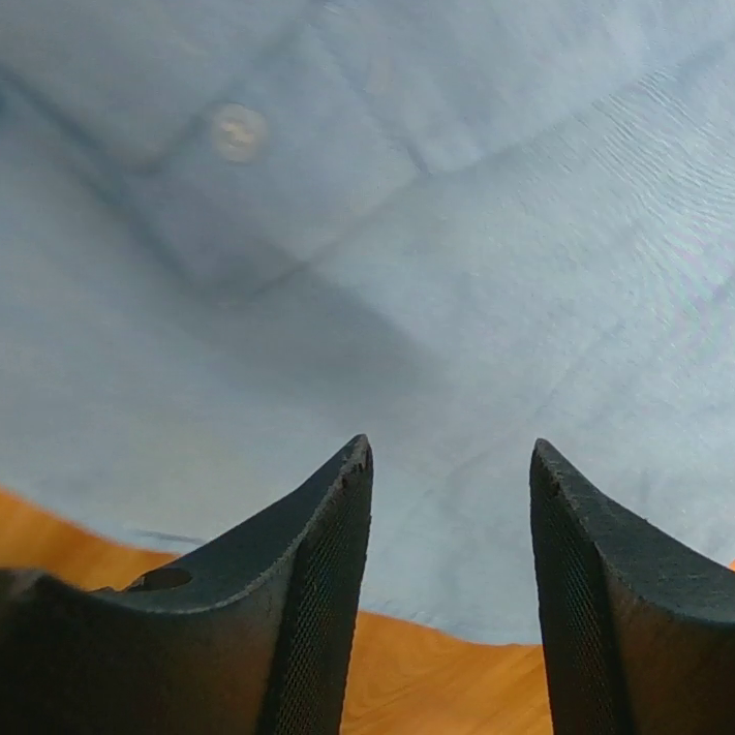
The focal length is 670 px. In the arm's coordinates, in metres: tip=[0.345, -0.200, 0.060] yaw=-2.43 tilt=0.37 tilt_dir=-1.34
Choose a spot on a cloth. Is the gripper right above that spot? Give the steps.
Cloth: pixel (620, 221)
Going straight down, the gripper lands at: (418, 339)
Offset right in the image ≈ 0.057 m
Offset up in the image ≈ 0.033 m
Image right, in the arm's axes = (cos(yaw), sin(yaw)) = (cos(-2.43), sin(-2.43)) = (-0.757, -0.653)
Image up, in the arm's axes = (-sin(yaw), cos(yaw)) = (0.653, -0.757)
Move = offset right · image right + offset up · image up = 0.057 · (-0.757, -0.653) + 0.033 · (0.653, -0.757) = (-0.022, -0.062) m
Target = tip + move = (0.345, -0.200) + (-0.022, -0.062) = (0.323, -0.262) m
Distance to move = √((-0.022)² + (-0.062)²) = 0.066 m
Lined up (within 0.02 m)? 0.066 ≥ 0.02, so no
